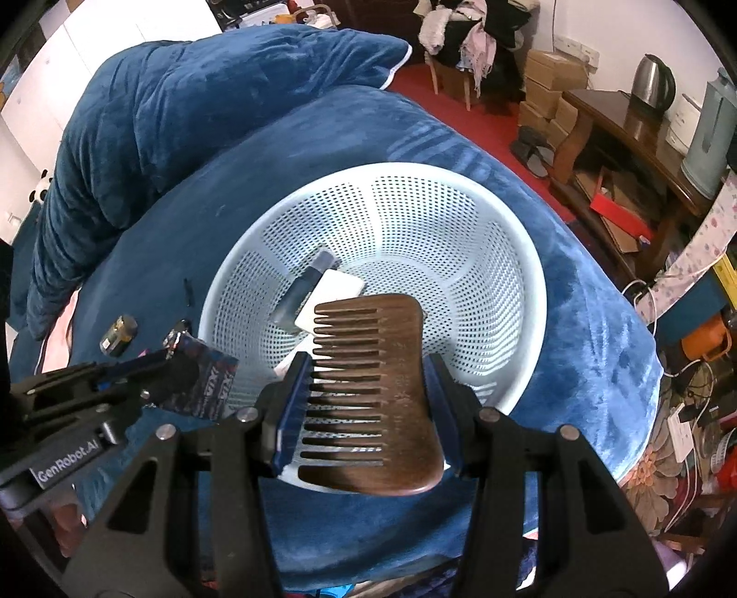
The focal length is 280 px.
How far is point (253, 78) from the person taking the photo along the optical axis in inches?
18.44

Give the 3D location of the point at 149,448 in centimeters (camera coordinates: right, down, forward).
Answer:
(-6.1, 4.4, 5.4)

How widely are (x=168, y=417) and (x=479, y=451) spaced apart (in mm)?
360

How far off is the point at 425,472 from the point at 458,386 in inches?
1.36

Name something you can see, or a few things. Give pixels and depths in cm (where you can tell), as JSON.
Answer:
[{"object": "brown wooden comb", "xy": [369, 391], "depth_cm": 10.9}, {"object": "basket", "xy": [392, 171], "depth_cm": 23.8}, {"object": "cluttered wooden table", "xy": [622, 124]}]

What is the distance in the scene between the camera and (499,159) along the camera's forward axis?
3.410 ft

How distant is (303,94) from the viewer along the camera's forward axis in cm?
55.9

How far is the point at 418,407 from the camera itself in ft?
0.334

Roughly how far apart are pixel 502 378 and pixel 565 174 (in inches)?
39.44

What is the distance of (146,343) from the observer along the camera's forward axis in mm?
349

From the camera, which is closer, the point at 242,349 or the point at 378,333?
the point at 378,333

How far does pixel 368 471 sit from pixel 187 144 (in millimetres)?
761

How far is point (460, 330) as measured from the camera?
8.70 inches

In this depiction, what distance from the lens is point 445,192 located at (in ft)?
0.717

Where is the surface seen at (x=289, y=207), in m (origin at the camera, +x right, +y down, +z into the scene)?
(-0.073, -0.085, 0.262)

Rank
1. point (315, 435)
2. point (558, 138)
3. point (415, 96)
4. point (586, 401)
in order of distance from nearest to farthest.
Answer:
point (315, 435), point (586, 401), point (558, 138), point (415, 96)

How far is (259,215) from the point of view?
0.401 metres
